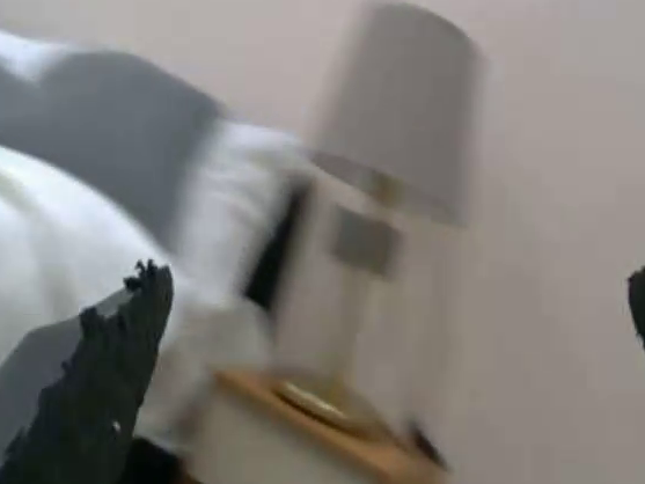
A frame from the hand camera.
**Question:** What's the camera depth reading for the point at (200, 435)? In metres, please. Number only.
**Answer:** 1.06

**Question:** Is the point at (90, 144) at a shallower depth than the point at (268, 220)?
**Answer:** yes

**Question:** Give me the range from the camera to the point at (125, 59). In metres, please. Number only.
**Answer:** 1.32

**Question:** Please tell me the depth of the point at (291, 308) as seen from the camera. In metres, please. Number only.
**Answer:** 1.41

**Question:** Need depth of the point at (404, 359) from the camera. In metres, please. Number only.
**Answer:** 1.27

